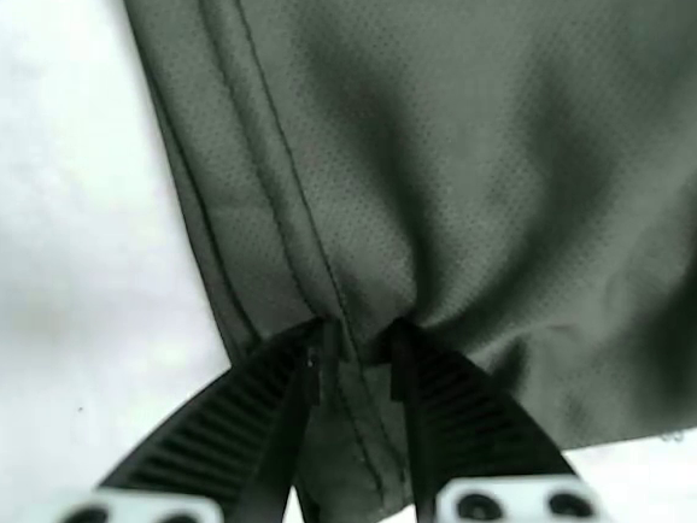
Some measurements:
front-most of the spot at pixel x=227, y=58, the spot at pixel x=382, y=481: the spot at pixel x=227, y=58
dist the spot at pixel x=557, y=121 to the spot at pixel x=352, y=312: 58 millimetres
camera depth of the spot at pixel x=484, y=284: 117 millimetres
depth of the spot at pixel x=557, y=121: 106 millimetres
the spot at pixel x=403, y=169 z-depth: 110 millimetres
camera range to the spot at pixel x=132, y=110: 107 millimetres
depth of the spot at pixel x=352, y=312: 122 millimetres
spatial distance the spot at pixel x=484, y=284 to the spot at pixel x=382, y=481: 55 millimetres
